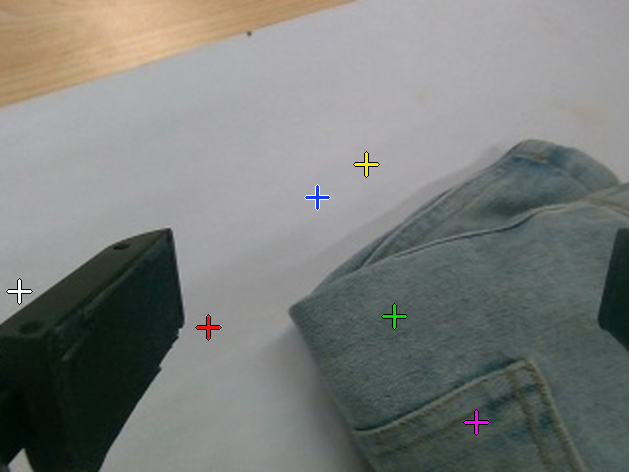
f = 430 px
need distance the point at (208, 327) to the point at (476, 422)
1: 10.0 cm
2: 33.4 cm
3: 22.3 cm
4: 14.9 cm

1: 10.0 cm

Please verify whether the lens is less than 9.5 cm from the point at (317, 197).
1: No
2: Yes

1: No

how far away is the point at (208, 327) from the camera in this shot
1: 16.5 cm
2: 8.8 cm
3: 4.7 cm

1: 16.5 cm

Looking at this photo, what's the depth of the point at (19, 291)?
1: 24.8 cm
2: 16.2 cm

2: 16.2 cm

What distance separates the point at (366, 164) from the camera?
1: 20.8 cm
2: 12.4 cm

1: 20.8 cm

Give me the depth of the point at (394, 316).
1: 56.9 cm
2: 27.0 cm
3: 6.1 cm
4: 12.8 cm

4: 12.8 cm

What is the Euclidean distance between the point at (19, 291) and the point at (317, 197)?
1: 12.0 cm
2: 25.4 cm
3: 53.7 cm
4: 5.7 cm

1: 12.0 cm

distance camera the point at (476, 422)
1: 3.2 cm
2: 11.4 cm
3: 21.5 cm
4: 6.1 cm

2: 11.4 cm

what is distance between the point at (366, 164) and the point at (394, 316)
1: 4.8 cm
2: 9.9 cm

2: 9.9 cm

